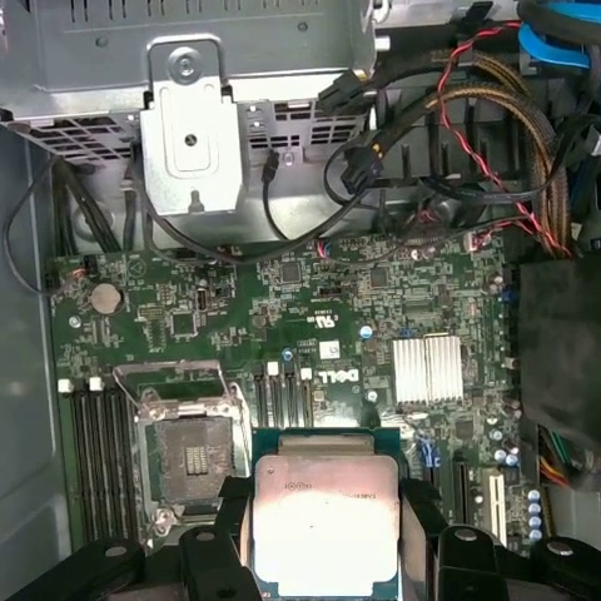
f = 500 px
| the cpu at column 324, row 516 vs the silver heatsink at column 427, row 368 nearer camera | cpu |
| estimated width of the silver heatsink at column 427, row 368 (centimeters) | 4 |
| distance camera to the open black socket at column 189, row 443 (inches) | 13 |
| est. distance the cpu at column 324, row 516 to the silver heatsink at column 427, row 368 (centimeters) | 20 |
